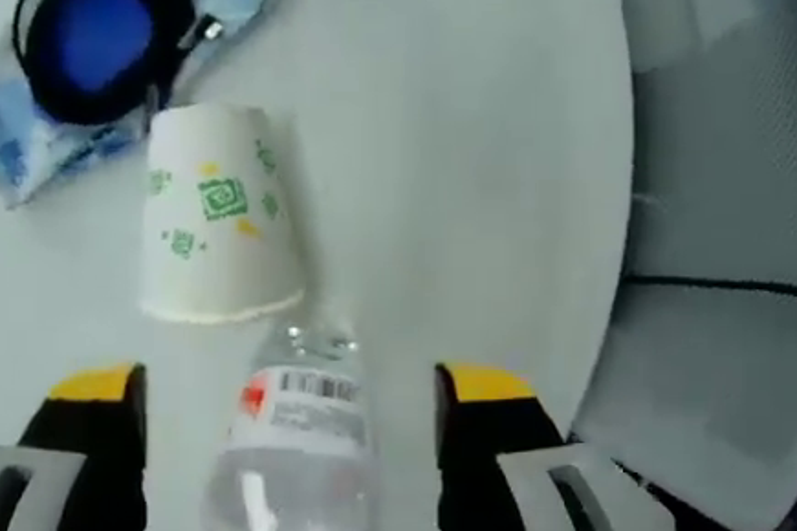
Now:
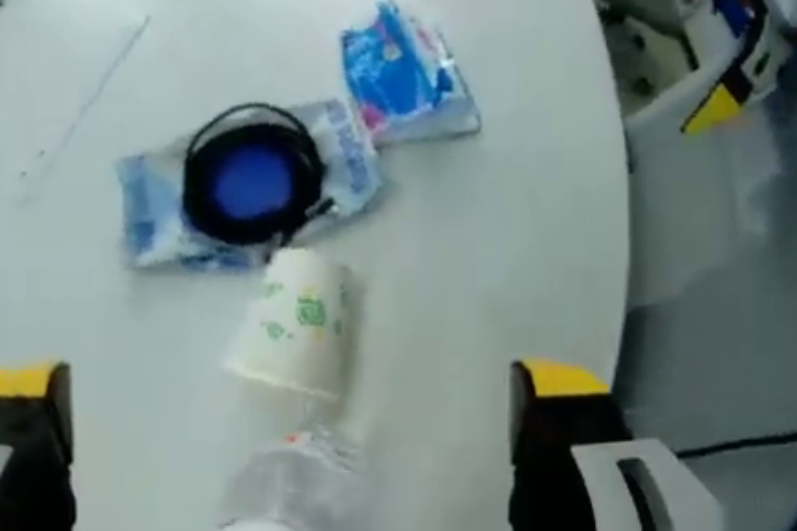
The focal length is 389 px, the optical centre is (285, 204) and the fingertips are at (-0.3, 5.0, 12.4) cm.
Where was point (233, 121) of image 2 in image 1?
out of view
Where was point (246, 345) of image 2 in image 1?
[156, 273]
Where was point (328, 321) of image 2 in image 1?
[252, 201]
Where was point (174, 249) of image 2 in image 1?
[49, 161]
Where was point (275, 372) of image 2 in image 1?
[204, 304]
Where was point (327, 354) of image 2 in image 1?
[265, 249]
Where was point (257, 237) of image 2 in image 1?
[130, 100]
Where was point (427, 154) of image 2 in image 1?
out of view
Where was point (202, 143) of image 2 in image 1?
[30, 14]
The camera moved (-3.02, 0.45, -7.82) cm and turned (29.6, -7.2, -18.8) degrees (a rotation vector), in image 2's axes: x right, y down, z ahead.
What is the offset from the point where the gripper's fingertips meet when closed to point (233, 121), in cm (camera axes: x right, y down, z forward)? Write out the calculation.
Same point in image 1: out of view, so can't triangulate
Depth ≈ 31.6 cm
Right of the camera ≈ -4.3 cm
Down from the camera ≈ -6.9 cm
Offset = (right, down, depth) - fingertips = (-4.3, -6.9, 31.6) - (-0.3, 5.0, 12.4) = (-4.0, -11.9, 19.2) cm
Would closing now pinch that exact spot? no
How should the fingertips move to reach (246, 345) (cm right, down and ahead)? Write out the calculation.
Same point in image 1: (156, 273)
Lens distortion: small
Without the rotation = (156, 273) rotated by (-29.6, 7.2, 18.8) degrees = (131, 460)
Shift in x = 131 - 246 = -115 px
Pixels from centre = 131 - 285 = -154 px
Depth = (focal length * move right - pixels from centre * move ahead) / shift = (389 * (-3.02) - (-154) * (-7.82)) / (-115) = (-1174.78 - 1204.28) / (-115) = -2379.06 / (-115) = 20.7 cm
Right of the camera ≈ -2.2 cm
Down from the camera ≈ 7.8 cm
Offset = (right, down, depth) - fingertips = (-2.2, 7.8, 20.7) - (-0.3, 5.0, 12.4) = (-1.9, 2.8, 8.3) cm
Would closing now pinch that exact spot? no
